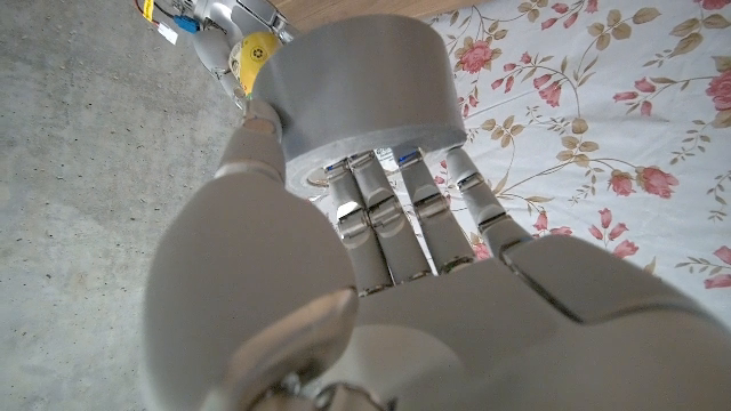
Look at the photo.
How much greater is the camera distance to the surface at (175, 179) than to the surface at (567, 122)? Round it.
35 centimetres

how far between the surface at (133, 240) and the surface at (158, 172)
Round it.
19 centimetres

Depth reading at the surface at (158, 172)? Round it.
72 centimetres

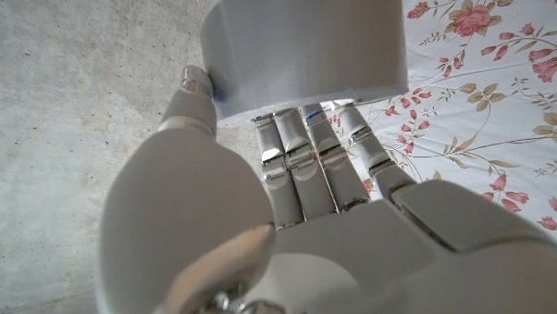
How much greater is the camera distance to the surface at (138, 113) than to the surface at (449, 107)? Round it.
28 centimetres

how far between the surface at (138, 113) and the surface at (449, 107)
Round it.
92 centimetres

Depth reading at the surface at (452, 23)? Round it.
47 centimetres

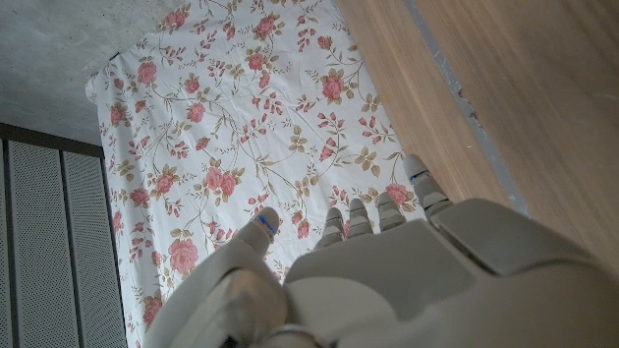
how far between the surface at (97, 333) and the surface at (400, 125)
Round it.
151 centimetres

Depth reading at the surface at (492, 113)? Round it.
19 centimetres

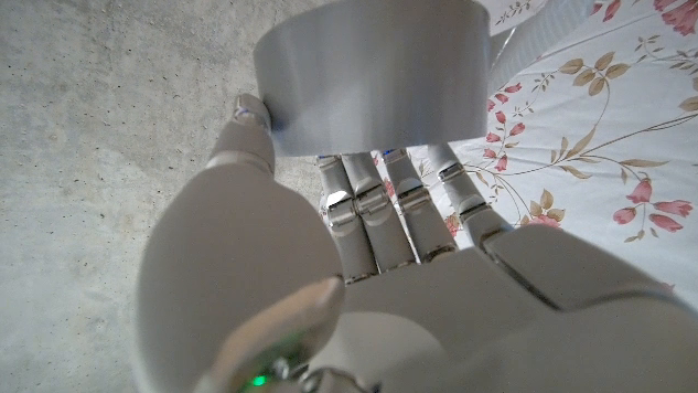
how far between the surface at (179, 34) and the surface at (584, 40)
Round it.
84 centimetres

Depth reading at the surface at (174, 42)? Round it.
63 centimetres

